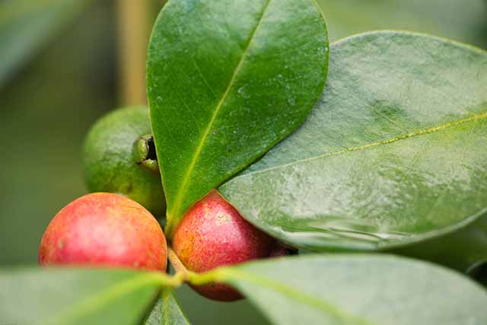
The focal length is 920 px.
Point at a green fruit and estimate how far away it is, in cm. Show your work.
Location: (125, 158)
Opposite edges: (106, 114), (156, 216)
Size in pixels = √((156 - 106)² + (216 - 114)²) = 114 px
Actual size ≈ 2.6 cm
Distance from the camera = focal length · actual size / size in pixels = 920 · 2.6 / 114 = 21.0 cm
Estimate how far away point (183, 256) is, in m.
0.195
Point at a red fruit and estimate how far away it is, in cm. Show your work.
Location: (104, 235)
Opposite edges: (45, 232), (163, 237)
Size in pixels = √((163 - 45)² + (237 - 232)²) = 118 px
Actual size ≈ 2.3 cm
Distance from the camera = focal length · actual size / size in pixels = 920 · 2.3 / 118 = 17.9 cm
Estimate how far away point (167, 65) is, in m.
0.190
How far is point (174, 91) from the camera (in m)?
0.191
